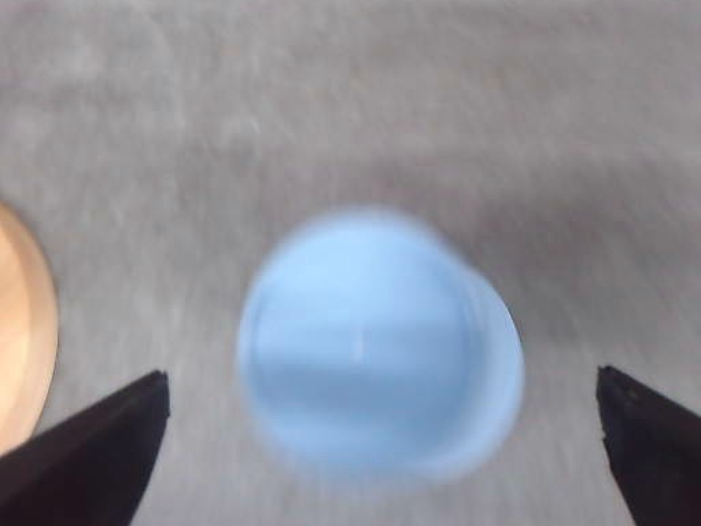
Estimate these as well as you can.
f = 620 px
Q1. Report the depth value at the point at [472, 328].
A) 8.1 inches B) 5.2 inches
A1. B

Q2. Report the depth value at the point at [630, 416].
A) 4.0 inches B) 2.4 inches C) 6.7 inches
A2. A

Q3. Report the depth value at the point at [231, 92].
A) 15.3 inches B) 10.9 inches
A3. B

Q4. Report the depth value at the point at [24, 232].
A) 11.1 inches B) 18.2 inches
A4. A

Q5. Report the depth value at the point at [395, 40].
A) 36.4 inches B) 67.8 inches C) 10.5 inches D) 19.6 inches
A5. C

Q6. Report the depth value at the point at [624, 84].
A) 6.6 inches B) 9.6 inches
A6. B

Q7. In this picture, how far from the camera is the point at [500, 136]?
A) 15.7 inches B) 24.9 inches C) 9.9 inches
A7. C

Q8. Tell me the distance between the point at [24, 232] and the point at [231, 92].
A) 7.6 inches B) 4.3 inches
A8. B

